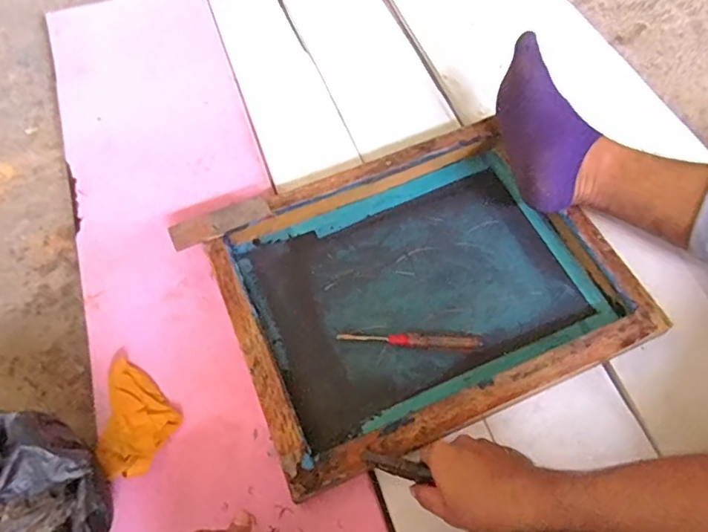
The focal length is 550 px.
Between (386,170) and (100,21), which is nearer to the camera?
(386,170)

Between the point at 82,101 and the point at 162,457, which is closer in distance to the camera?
the point at 162,457

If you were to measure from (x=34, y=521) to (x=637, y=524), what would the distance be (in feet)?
1.629

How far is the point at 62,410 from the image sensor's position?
632 mm

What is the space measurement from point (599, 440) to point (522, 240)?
256mm

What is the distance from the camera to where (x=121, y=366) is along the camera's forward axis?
633 millimetres

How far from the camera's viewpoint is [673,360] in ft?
2.030

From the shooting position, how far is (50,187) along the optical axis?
791 millimetres

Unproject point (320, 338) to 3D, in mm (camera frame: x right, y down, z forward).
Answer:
(-40, 86, 652)

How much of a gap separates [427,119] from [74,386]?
584 millimetres

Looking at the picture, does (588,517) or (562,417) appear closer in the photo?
(588,517)

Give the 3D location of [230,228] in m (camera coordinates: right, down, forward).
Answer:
(-0.155, -0.047, 0.688)

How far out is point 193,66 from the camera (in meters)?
0.871

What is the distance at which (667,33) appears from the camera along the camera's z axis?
862mm

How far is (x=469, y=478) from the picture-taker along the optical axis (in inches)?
18.98

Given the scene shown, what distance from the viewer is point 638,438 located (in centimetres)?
58.1

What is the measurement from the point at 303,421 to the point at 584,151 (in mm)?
462

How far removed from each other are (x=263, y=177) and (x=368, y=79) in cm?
23.4

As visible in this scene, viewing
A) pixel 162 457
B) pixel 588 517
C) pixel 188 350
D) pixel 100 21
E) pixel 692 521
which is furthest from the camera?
pixel 100 21

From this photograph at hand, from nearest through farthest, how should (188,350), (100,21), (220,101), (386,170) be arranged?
(188,350), (386,170), (220,101), (100,21)

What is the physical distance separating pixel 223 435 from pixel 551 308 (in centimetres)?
41.1

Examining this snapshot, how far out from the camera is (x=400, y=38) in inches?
34.69

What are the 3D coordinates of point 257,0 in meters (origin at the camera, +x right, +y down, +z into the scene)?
(-0.164, -0.449, 0.927)
